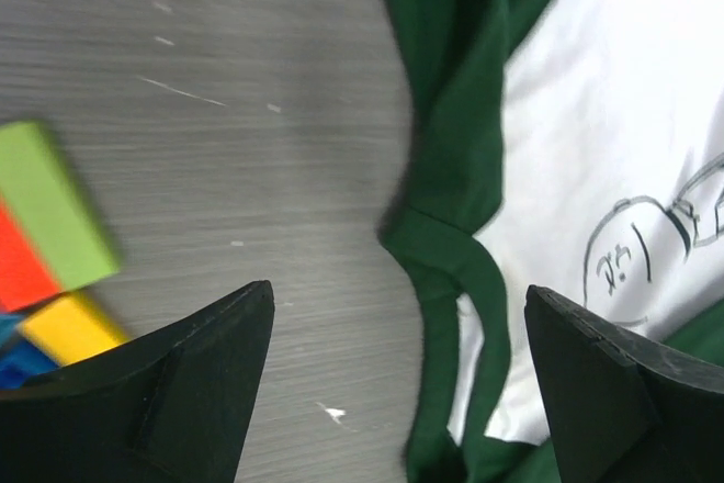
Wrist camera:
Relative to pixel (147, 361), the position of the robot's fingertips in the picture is higher.
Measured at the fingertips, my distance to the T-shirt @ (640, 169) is 24.7 cm.
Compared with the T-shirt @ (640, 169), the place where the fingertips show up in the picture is lower.
